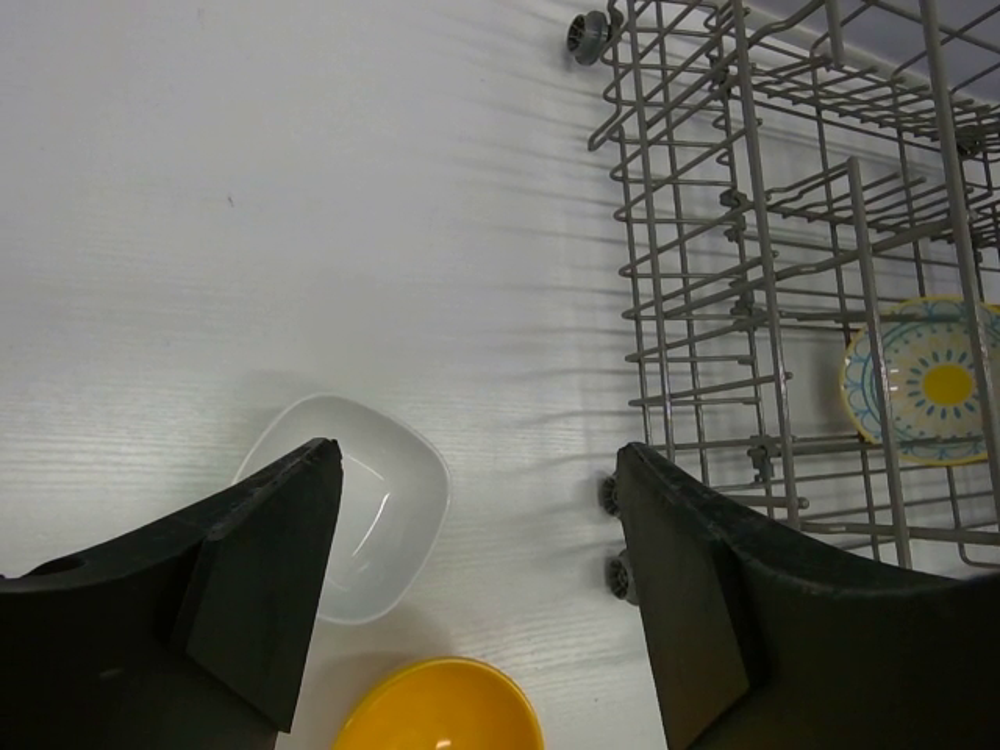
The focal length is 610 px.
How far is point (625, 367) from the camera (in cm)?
43.8
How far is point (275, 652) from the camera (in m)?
0.108
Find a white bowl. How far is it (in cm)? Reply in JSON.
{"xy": [394, 500], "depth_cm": 34.7}
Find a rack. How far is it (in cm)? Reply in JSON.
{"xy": [828, 211], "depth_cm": 50.7}
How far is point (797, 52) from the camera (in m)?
0.534
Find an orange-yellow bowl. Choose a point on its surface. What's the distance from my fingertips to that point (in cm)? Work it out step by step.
Where the fingertips would meet: pixel (480, 450), depth ≈ 14.9 cm
Orange-yellow bowl: pixel (439, 703), depth ≈ 32.1 cm
Ahead = object depth - fingertip depth = 32.1 - 14.9 = 17.2 cm
Right of the fingertips ≈ -2.8 cm
Down from the fingertips ≈ 15.3 cm
Total distance = sqrt(ahead^2 + right^2 + down^2) = sqrt(17.2^2 + (-2.8)^2 + 15.3^2) = 23.2 cm
